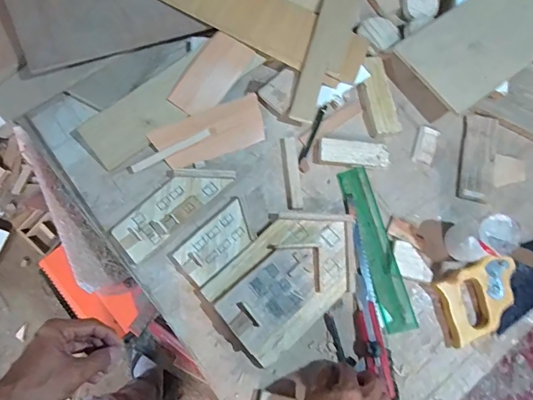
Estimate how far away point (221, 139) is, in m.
0.68
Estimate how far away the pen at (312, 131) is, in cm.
69.9
